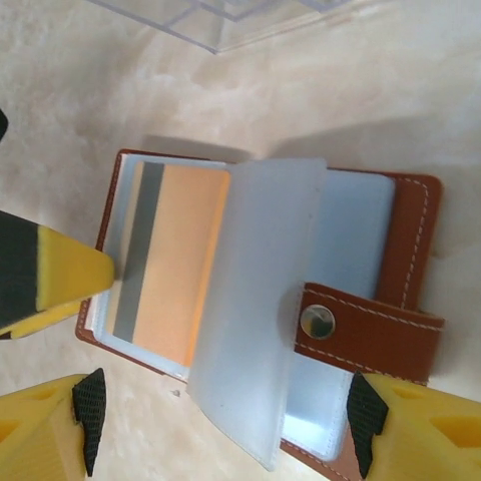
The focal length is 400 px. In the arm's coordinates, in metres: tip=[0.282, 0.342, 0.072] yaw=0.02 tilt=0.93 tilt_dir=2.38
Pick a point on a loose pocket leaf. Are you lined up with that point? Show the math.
Loose pocket leaf: pixel (258, 331)
Going straight down, the gripper lands at: (287, 378)
Gap right in the image ~ -0.012 m
Gap up in the image ~ 0.012 m
Image right, in the arm's axes = (cos(yaw), sin(yaw)) = (cos(0.02), sin(0.02)) = (1.000, 0.020)
Image up, in the arm's axes = (-sin(yaw), cos(yaw)) = (-0.020, 1.000)
Move = gap right * image right + gap up * image up = -0.012 * (1.000, 0.020) + 0.012 * (-0.020, 1.000) = (-0.012, 0.012) m
Goal = tip + move = (0.282, 0.342) + (-0.012, 0.012) = (0.270, 0.354) m
Distance to move = sqrt((-0.012)**2 + 0.012**2) = 0.017 m
Lined up (within 0.02 m)? 0.017 < 0.02, so yes
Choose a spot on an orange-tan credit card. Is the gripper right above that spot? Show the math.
Orange-tan credit card: pixel (177, 265)
Going straight down, the gripper lands at: (287, 378)
Gap right in the image ~ -0.066 m
Gap up in the image ~ 0.038 m
Image right, in the arm's axes = (cos(yaw), sin(yaw)) = (cos(0.02), sin(0.02)) = (1.000, 0.020)
Image up, in the arm's axes = (-sin(yaw), cos(yaw)) = (-0.020, 1.000)
Move = gap right * image right + gap up * image up = -0.066 * (1.000, 0.020) + 0.038 * (-0.020, 1.000) = (-0.067, 0.037) m
Goal = tip + move = (0.282, 0.342) + (-0.067, 0.037) = (0.215, 0.379) m
Distance to move = sqrt((-0.067)**2 + 0.037**2) = 0.077 m
Lined up (within 0.02 m)? 0.077 >= 0.02, so no
